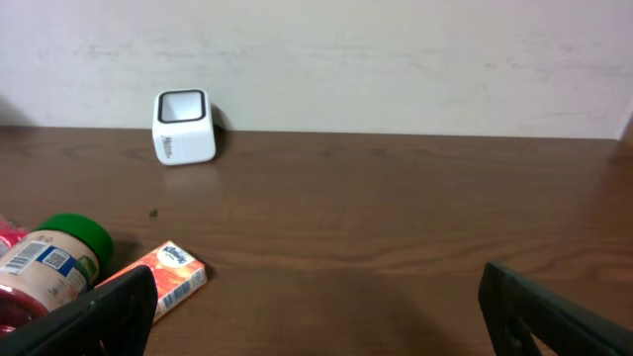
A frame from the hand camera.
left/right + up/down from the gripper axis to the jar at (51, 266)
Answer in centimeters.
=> To center the jar at (51, 266) on the tool axis, the gripper moves 19.8 centimeters to the left and 9.0 centimeters down.
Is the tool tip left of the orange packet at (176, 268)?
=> no
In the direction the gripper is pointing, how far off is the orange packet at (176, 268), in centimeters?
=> That'd be 14.9 centimeters.
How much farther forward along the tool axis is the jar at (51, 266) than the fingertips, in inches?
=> Close to 4.6 inches.
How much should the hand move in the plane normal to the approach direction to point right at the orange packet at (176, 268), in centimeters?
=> Shift 12.1 centimeters to the left and 11.8 centimeters down.
